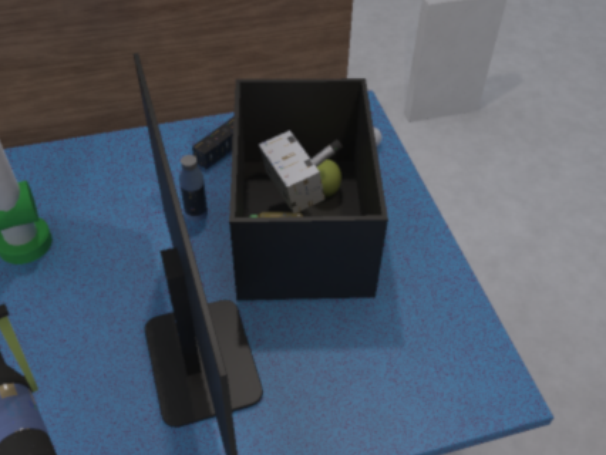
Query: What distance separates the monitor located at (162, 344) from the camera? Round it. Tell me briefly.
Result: 1.2 m from the camera.
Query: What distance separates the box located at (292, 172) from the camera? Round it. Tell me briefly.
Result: Depth: 1.3 m.
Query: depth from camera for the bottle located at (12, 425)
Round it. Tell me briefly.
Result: 0.7 m.
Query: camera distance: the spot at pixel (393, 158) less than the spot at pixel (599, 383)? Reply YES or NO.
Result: YES
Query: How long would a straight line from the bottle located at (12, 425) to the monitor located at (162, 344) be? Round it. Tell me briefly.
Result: Estimated: 0.5 m.
